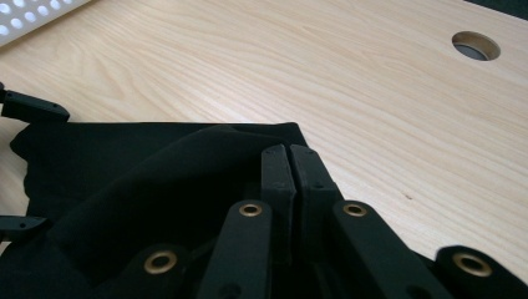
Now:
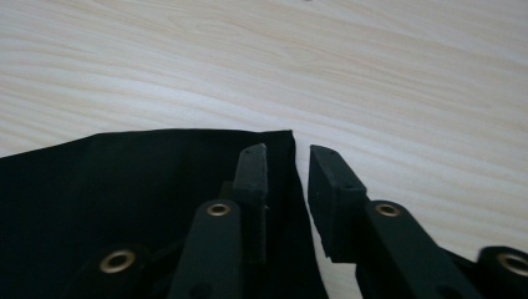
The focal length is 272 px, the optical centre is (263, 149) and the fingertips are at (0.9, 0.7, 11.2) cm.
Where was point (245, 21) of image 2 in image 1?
[425, 66]
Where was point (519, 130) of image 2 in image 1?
out of view
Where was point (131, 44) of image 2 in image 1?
[334, 65]
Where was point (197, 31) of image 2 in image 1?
[385, 66]
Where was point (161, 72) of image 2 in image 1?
[358, 90]
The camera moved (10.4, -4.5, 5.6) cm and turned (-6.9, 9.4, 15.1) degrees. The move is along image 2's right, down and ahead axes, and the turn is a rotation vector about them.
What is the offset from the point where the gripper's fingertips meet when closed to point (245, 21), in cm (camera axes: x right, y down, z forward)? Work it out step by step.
In image 1: (425, 66)
Lens distortion: small
Without the rotation = (425, 66) rotated by (6.9, -9.4, -15.1) degrees = (347, 3)
Parallax in x = 347 - 245 = 102 px
Pixels from centre = 347 - 263 = 84 px
Depth = (focal length * move right - pixels from centre * move ahead) / parallax = (272 * 10.4 - 84 * 5.6) / 102 = (2828.8 - 470.4) / 102 = 2358.4 / 102 = 23.1 cm
Right of the camera = (x - centre x) * depth / focal length = (245 - 263) * 23.1 / 272 = -1.5 cm
Down from the camera = (y - centre y) * depth / focal length = (21 - 149) * 23.1 / 272 = -10.9 cm
Offset = (right, down, depth) - fingertips = (-1.5, -10.9, 23.1) - (0.9, 0.7, 11.2) = (-2.4, -11.6, 11.9) cm
Between the fingers? no
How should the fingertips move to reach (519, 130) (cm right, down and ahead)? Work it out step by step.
In image 1: out of view, so can't triangulate
Depth by eye: about 19.3 cm
Right of the camera: about 18.4 cm
Down from the camera: about -1.4 cm
Offset = (right, down, depth) - fingertips = (18.4, -1.4, 19.3) - (0.9, 0.7, 11.2) = (17.5, -2.1, 8.1) cm
Between the fingers? no
